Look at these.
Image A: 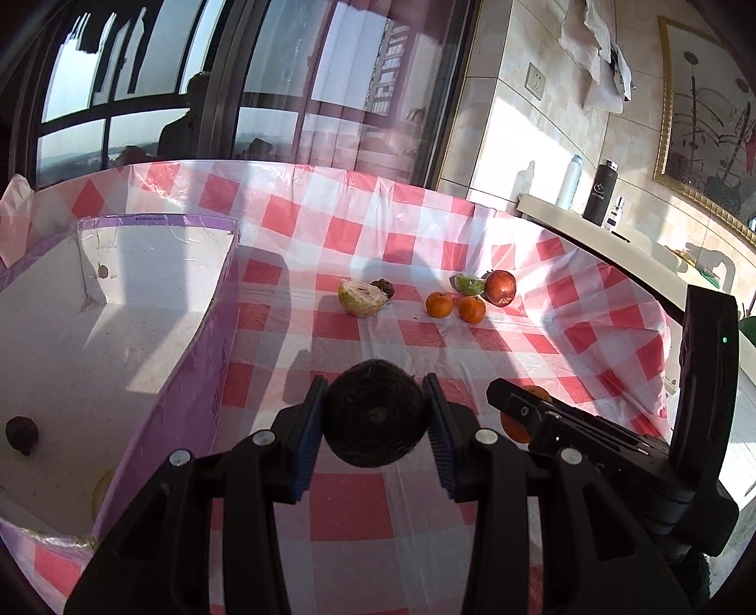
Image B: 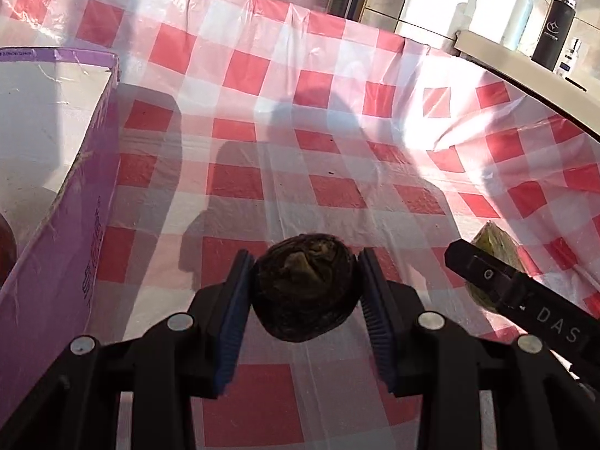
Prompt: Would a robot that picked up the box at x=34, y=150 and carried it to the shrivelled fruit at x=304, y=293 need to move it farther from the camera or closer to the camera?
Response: closer

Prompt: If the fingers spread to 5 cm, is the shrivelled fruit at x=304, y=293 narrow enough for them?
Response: Yes

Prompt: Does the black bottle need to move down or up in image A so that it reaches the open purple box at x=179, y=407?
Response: down

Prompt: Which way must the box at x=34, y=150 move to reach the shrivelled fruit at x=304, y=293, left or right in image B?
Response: right

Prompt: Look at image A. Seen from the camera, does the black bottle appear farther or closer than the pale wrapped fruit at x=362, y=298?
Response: farther

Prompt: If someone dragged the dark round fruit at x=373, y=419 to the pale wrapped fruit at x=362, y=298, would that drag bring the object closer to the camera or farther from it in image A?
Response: farther

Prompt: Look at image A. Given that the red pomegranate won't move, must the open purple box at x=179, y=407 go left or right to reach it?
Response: right

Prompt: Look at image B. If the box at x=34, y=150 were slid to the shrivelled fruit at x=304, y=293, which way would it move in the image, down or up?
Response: down

